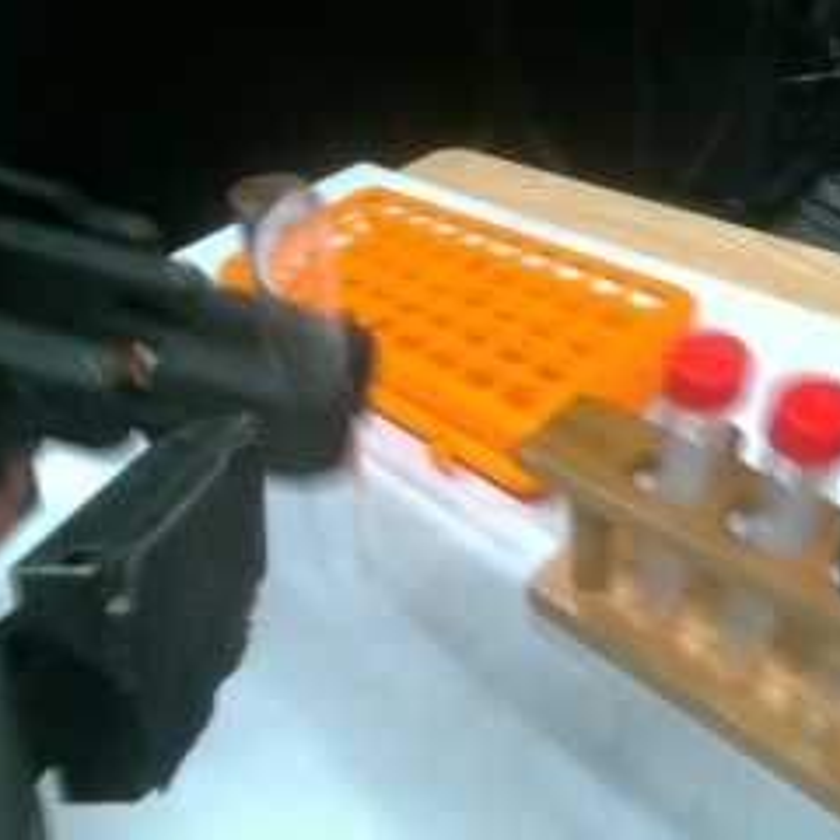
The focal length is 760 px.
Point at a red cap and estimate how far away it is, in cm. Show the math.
Position in the image: (708, 358)
Edges: (670, 369), (747, 369)
Size in the image = 747 - 670 = 77 px
Actual size ≈ 1.8 cm
Distance from the camera = focal length × actual size / size in the image = 760 × 1.8 / 77 = 17.8 cm
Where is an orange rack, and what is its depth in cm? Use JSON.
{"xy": [519, 323], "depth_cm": 35.2}
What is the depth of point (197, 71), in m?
1.149
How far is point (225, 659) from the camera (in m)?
0.084
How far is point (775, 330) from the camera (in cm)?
40.3
